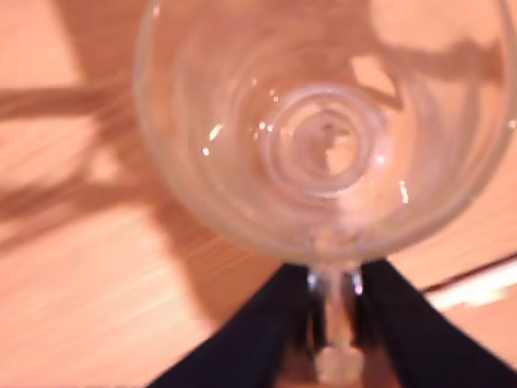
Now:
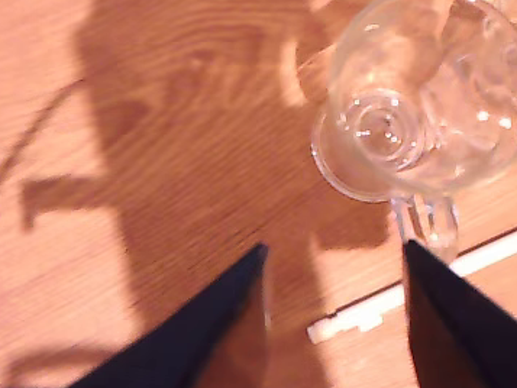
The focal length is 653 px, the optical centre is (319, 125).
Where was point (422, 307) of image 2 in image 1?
on the gripper
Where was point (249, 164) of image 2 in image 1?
hidden
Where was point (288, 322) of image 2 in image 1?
hidden
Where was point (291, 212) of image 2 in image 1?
hidden
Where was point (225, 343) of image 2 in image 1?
on the gripper
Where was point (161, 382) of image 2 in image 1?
on the gripper
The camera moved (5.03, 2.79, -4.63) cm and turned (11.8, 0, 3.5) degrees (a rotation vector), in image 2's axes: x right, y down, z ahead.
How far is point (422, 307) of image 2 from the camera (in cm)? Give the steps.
Same point in image 1: it moves with the camera, so can't triangulate
Depth ≈ 11.2 cm
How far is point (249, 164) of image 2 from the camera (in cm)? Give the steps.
Same point in image 1: hidden, so can't triangulate
Depth ≈ 29.5 cm
